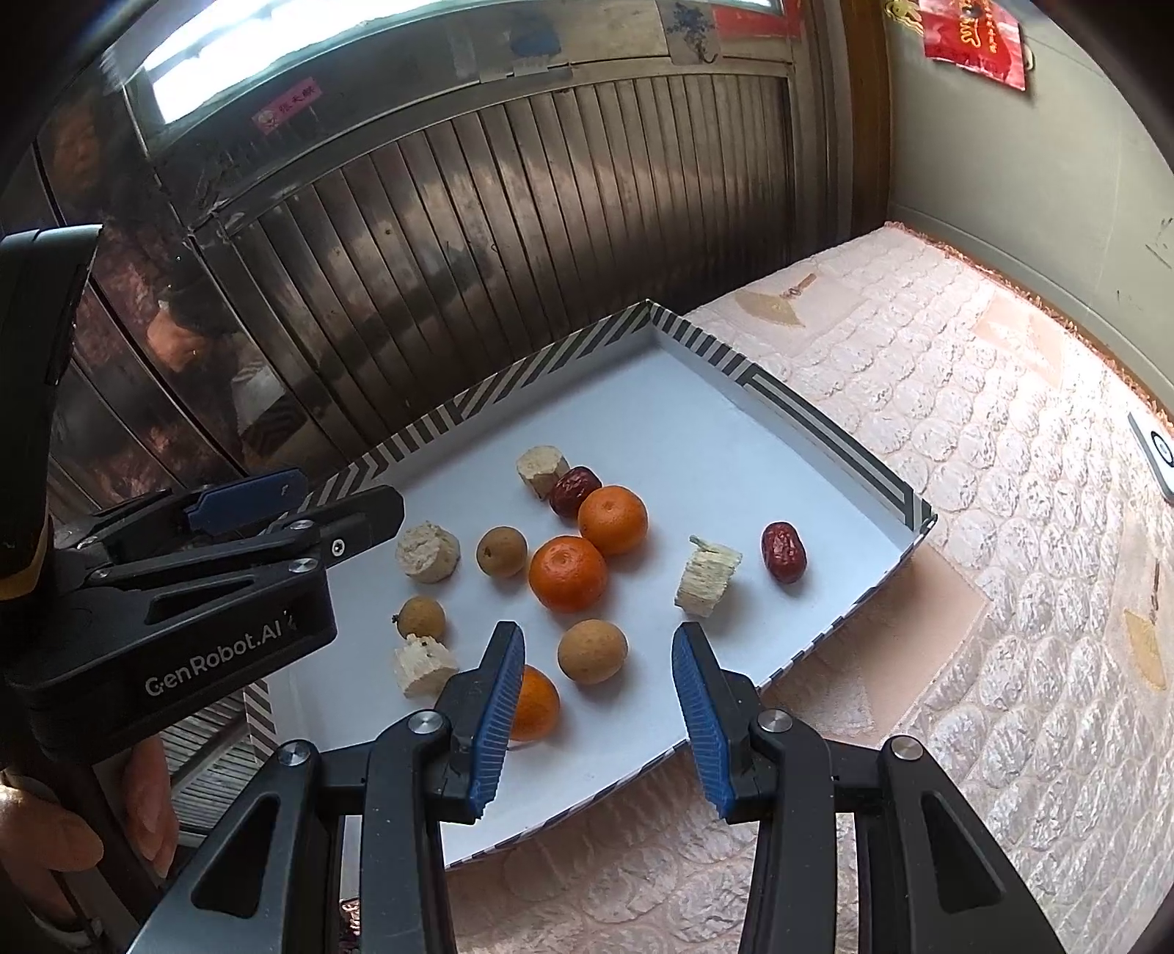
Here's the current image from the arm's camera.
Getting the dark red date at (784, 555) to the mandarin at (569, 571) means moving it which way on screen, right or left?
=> left
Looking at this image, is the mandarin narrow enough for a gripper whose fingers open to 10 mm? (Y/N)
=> N
